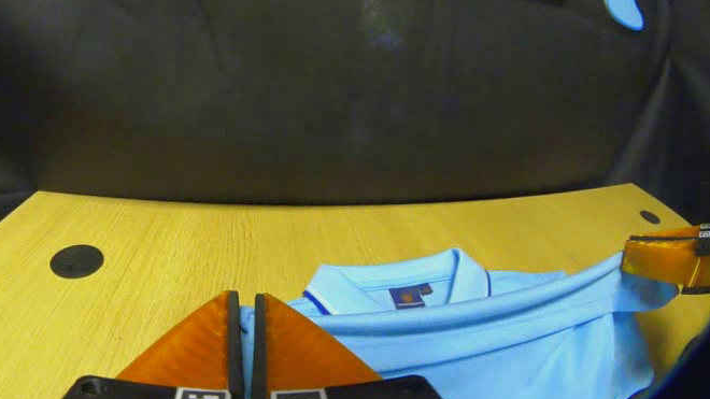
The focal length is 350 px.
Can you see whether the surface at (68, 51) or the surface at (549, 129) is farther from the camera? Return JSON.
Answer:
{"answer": "surface at (549, 129)"}
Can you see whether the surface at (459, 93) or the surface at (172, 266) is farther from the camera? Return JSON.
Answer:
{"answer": "surface at (459, 93)"}
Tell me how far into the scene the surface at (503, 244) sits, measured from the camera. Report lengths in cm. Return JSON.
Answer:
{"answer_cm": 37.8}
